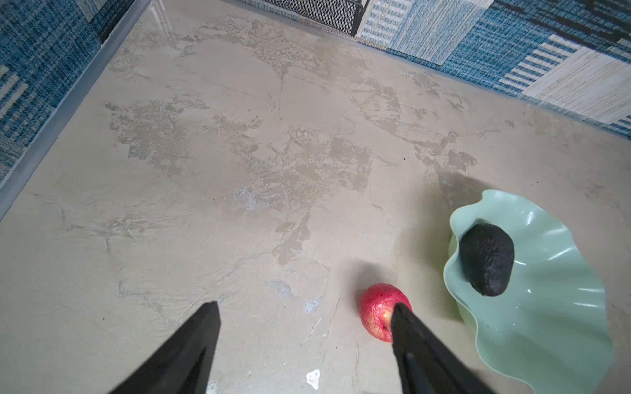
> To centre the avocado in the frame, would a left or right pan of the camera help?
right
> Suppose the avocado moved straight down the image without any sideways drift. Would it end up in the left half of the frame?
no
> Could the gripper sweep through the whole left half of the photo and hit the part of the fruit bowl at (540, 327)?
no
